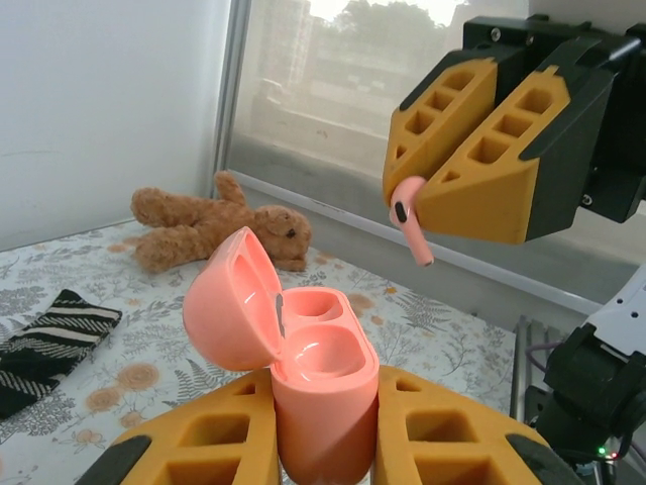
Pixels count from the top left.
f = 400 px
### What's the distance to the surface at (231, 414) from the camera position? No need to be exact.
71 mm.

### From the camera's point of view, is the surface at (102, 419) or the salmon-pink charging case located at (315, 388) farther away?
The surface at (102, 419).

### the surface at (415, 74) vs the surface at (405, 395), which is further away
The surface at (415, 74).

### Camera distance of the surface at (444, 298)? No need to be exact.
855 mm.

